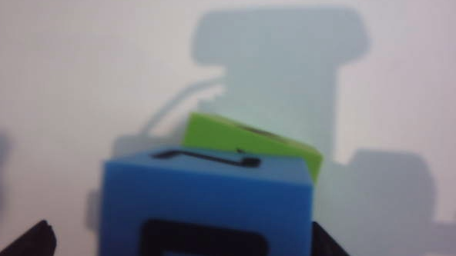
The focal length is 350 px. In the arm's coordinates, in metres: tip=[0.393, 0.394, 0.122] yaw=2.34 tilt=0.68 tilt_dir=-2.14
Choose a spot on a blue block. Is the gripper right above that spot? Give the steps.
Blue block: pixel (202, 224)
Where the gripper would land: (181, 234)
Offset right in the picture ~ 0.008 m
Offset up in the picture ~ 0.006 m
Picture right, in the arm's axes = (cos(yaw), sin(yaw)) = (cos(2.34), sin(2.34)) = (-0.696, 0.718)
Picture up, in the arm's axes = (-sin(yaw), cos(yaw)) = (-0.718, -0.696)
Move = offset right * picture right + offset up * picture up = 0.008 * (-0.696, 0.718) + 0.006 * (-0.718, -0.696) = (-0.010, 0.002) m
Goal = tip + move = (0.393, 0.394) + (-0.010, 0.002) = (0.383, 0.396) m
Length of the move = sqrt((-0.010)**2 + 0.002**2) = 0.010 m
Lined up (within 0.02 m)? 0.010 < 0.02, so yes
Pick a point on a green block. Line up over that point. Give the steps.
Green block: pixel (256, 141)
Where the gripper would land: (181, 234)
Offset right in the picture ~ 0.017 m
Offset up in the picture ~ 0.025 m
Picture right, in the arm's axes = (cos(yaw), sin(yaw)) = (cos(2.34), sin(2.34)) = (-0.696, 0.718)
Picture up, in the arm's axes = (-sin(yaw), cos(yaw)) = (-0.718, -0.696)
Move = offset right * picture right + offset up * picture up = 0.017 * (-0.696, 0.718) + 0.025 * (-0.718, -0.696) = (-0.030, -0.005) m
Goal = tip + move = (0.393, 0.394) + (-0.030, -0.005) = (0.363, 0.389) m
Length of the move = sqrt((-0.030)**2 + (-0.005)**2) = 0.030 m
Lined up already (within 0.02 m)? 0.030 >= 0.02, so no
